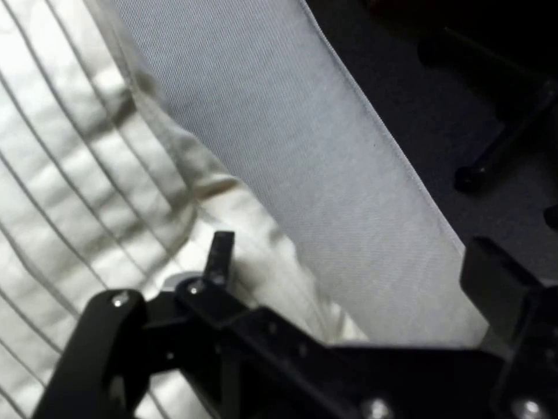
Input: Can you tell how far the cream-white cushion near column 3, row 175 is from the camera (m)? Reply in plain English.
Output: Roughly 0.156m from the viewpoint.
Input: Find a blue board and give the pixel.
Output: I don't see a blue board.
